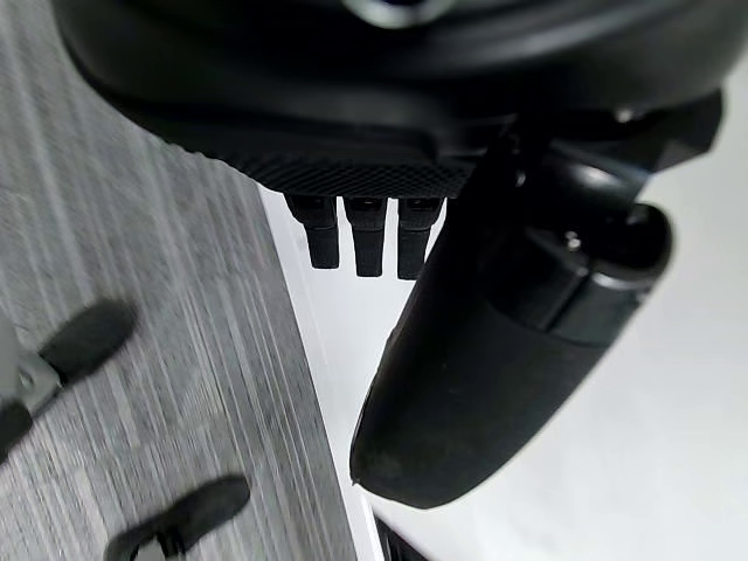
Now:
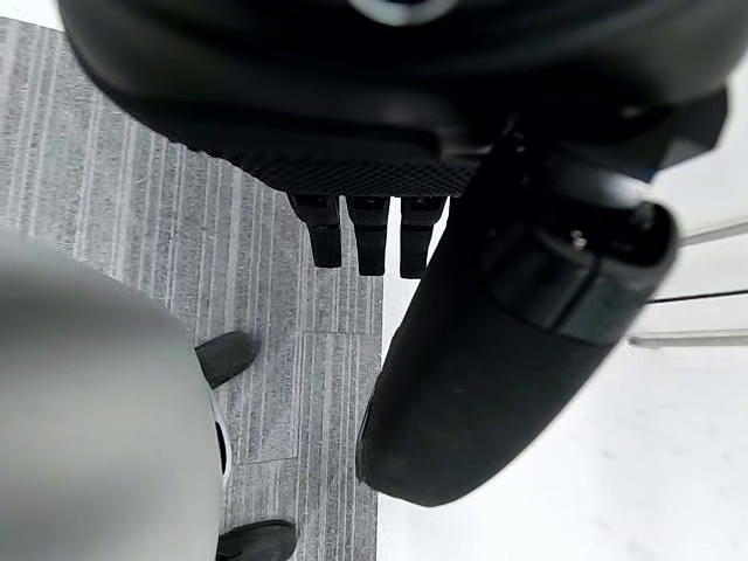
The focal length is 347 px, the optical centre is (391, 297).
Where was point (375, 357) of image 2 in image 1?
[281, 290]
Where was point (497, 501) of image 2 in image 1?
hidden
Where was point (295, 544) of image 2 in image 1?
[248, 491]
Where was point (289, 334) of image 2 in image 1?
[168, 289]
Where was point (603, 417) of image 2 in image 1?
hidden
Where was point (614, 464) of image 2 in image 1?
hidden
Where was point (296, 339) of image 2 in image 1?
[179, 292]
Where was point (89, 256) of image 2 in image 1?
out of view
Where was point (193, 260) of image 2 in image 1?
[11, 230]
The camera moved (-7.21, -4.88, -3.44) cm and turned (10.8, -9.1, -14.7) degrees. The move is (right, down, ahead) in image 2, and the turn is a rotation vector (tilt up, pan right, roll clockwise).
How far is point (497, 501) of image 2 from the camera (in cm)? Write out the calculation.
In image 1: hidden, so can't triangulate
Depth by eye ≈ 37.9 cm
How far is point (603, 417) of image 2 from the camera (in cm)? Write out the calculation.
In image 1: hidden, so can't triangulate
Depth by eye ≈ 28.1 cm
